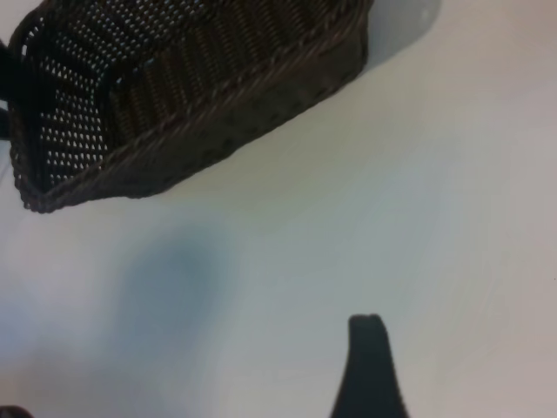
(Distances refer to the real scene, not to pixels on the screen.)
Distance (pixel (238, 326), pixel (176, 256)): 100 millimeters.
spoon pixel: Not found.
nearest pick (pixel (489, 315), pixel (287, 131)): Pixel (489, 315).
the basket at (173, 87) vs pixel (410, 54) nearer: Pixel (410, 54).
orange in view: No.
